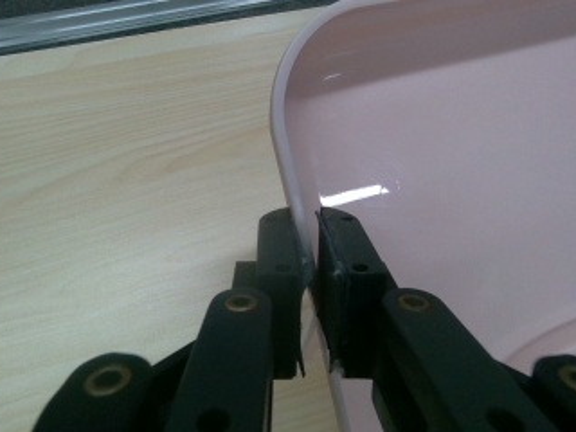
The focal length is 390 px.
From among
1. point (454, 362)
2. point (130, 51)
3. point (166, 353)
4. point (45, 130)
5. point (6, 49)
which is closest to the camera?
point (454, 362)

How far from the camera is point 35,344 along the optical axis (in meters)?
0.23

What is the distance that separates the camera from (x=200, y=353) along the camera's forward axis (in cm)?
6.0

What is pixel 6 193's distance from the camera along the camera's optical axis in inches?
9.72

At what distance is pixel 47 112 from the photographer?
0.868 ft

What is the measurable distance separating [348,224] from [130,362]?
61mm

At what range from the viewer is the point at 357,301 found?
0.08 meters

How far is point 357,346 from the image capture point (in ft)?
0.27

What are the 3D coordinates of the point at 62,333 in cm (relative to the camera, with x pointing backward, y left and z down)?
(-23.2, 13.9, 7.3)

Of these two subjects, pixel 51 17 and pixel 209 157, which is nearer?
pixel 209 157

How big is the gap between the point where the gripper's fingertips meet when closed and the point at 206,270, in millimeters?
157

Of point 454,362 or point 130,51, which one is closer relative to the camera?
point 454,362

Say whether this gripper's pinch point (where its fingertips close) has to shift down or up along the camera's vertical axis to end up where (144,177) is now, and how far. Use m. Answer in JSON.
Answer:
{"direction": "up", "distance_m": 0.034}

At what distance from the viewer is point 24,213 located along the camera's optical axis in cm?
24.6

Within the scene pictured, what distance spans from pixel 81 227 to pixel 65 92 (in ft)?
0.33

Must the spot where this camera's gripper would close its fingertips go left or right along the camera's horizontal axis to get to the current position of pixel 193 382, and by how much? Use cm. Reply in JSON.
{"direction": "left", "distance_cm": 1.7}

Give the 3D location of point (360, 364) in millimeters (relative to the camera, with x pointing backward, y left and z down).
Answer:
(-84, -15, 32)

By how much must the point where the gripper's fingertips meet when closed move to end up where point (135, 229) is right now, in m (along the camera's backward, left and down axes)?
(-0.142, 0.105, 0.001)

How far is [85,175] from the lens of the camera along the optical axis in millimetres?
258

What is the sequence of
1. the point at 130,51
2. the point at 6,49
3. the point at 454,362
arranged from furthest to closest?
the point at 6,49 → the point at 130,51 → the point at 454,362

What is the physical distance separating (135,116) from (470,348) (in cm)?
27.0

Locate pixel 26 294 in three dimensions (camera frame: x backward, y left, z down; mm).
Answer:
(-234, 164, 49)

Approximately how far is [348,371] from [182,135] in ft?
0.76

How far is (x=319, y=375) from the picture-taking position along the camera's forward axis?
9.89 inches

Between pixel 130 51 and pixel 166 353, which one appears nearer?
pixel 166 353

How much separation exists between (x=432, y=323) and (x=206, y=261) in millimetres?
206

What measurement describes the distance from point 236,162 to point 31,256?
147mm
